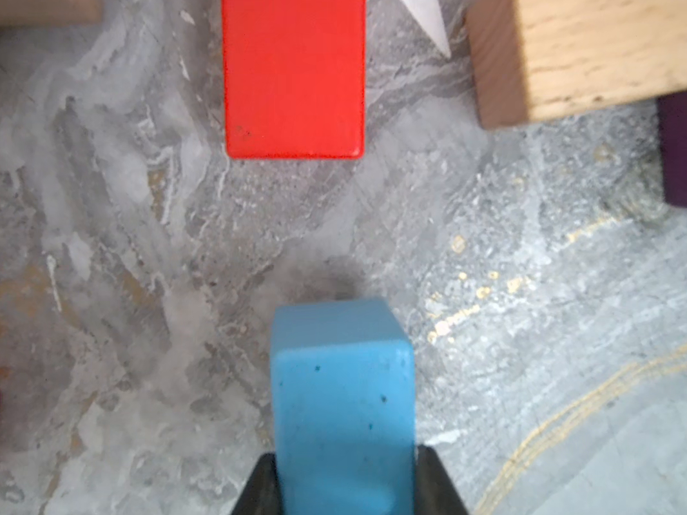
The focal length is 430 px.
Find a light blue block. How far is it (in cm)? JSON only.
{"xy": [342, 351], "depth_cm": 8.2}
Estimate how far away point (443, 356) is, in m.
0.122
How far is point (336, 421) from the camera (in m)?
0.083
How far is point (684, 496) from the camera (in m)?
0.132
